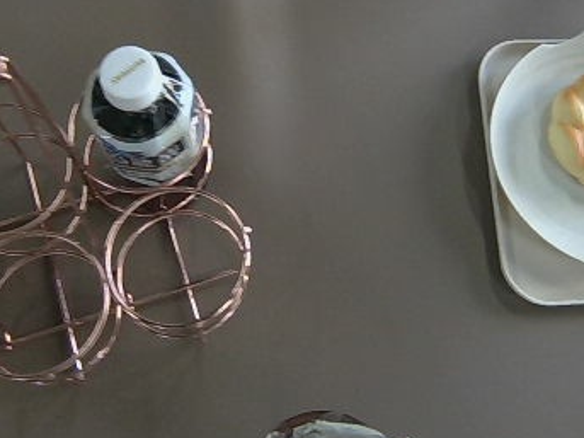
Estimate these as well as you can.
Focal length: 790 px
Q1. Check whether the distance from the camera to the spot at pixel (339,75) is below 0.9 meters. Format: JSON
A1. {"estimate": true}

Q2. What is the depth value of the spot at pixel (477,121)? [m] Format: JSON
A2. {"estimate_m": 0.638}

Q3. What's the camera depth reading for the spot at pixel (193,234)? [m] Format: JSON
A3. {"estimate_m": 0.583}

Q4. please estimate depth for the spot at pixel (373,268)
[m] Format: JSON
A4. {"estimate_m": 0.590}

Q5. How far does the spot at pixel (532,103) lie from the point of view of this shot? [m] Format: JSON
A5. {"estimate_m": 0.630}

